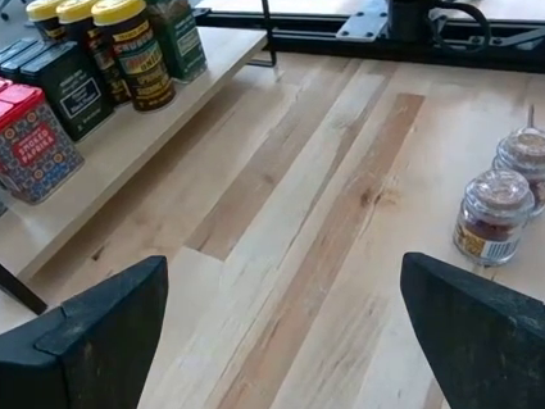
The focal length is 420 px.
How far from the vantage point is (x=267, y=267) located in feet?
1.078

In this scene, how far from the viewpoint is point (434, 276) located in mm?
93

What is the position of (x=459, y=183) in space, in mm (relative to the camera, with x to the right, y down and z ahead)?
(155, -17, 357)

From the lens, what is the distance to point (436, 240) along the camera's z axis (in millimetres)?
322

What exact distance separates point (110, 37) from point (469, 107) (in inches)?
13.92

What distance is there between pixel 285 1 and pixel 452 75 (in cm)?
31.2

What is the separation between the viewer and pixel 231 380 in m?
0.271

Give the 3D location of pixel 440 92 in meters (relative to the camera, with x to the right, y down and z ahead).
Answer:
(0.175, -0.117, 0.446)

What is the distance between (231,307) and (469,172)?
0.230 meters

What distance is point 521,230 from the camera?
0.280 meters

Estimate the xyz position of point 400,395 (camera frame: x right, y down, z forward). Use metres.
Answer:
(0.075, 0.113, 0.251)

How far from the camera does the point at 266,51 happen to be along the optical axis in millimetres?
572

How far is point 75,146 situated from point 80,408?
397mm

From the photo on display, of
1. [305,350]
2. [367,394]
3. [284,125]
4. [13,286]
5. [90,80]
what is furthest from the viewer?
[284,125]

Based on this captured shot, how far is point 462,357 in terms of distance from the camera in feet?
0.277

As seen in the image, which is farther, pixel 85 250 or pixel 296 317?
pixel 85 250

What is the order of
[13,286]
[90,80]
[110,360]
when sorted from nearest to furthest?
[110,360], [13,286], [90,80]

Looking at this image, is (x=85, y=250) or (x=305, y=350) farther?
(x=85, y=250)

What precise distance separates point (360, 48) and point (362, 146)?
0.558 ft

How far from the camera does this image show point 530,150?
289 millimetres

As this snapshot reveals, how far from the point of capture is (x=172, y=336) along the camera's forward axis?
29.9 centimetres

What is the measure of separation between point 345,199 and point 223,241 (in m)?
0.111

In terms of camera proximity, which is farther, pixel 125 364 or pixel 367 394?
pixel 367 394
